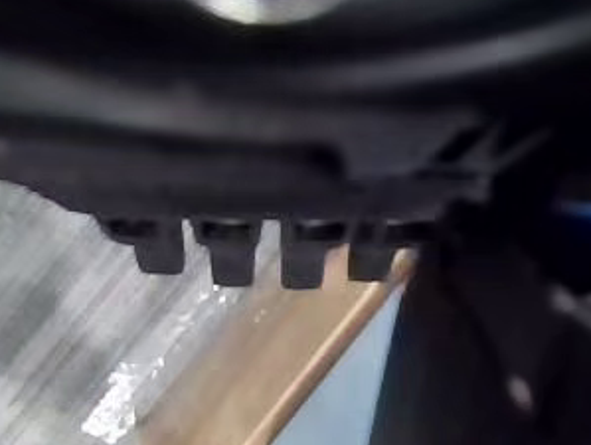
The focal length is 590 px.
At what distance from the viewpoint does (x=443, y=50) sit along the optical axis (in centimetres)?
4.7

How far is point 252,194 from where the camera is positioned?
6.2 cm

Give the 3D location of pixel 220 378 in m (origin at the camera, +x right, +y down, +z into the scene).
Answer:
(-0.083, 0.173, 0.632)

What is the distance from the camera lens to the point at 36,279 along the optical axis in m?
0.668

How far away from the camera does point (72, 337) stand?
0.711 metres

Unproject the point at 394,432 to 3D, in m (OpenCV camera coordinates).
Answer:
(0.011, 0.023, 0.062)

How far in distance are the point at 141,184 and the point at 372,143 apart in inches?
0.92

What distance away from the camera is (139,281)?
722 mm

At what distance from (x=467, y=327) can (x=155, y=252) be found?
3.38 inches

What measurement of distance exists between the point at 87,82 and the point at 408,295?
0.123ft

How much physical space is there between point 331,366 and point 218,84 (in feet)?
1.665

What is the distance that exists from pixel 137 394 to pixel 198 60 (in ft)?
2.579

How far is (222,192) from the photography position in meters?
0.062

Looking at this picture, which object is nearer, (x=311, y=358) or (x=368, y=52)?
(x=368, y=52)

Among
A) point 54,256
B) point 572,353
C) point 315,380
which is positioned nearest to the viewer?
point 572,353

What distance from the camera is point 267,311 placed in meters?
0.631

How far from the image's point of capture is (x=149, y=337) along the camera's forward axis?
0.757m

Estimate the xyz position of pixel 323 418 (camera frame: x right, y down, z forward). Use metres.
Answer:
(0.024, 0.171, 0.497)

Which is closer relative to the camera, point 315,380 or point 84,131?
point 84,131

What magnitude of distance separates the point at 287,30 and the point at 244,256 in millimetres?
99

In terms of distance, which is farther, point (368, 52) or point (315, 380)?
point (315, 380)

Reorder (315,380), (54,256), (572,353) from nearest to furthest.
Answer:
(572,353) < (315,380) < (54,256)

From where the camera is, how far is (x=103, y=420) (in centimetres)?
77.8
